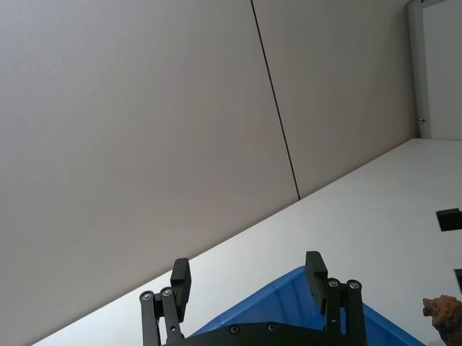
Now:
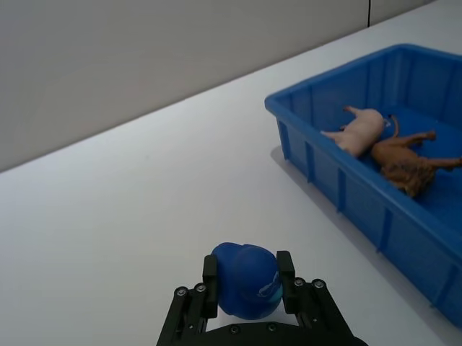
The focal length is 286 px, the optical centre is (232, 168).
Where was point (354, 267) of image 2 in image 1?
out of view
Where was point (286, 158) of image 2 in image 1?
out of view
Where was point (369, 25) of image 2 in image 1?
[299, 198]
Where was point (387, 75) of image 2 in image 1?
[298, 298]
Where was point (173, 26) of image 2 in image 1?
[113, 234]
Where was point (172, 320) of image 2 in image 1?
on the gripper
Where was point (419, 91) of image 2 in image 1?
hidden
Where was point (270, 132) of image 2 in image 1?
out of view
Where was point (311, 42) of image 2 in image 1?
[249, 220]
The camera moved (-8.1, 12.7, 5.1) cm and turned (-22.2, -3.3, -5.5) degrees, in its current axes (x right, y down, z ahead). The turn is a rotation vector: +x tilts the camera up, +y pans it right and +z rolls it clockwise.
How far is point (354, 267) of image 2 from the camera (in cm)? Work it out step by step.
In image 1: out of view, so can't triangulate
Depth ≈ 20.7 cm
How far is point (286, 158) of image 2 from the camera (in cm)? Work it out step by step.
In image 1: out of view, so can't triangulate
Depth ≈ 30.5 cm
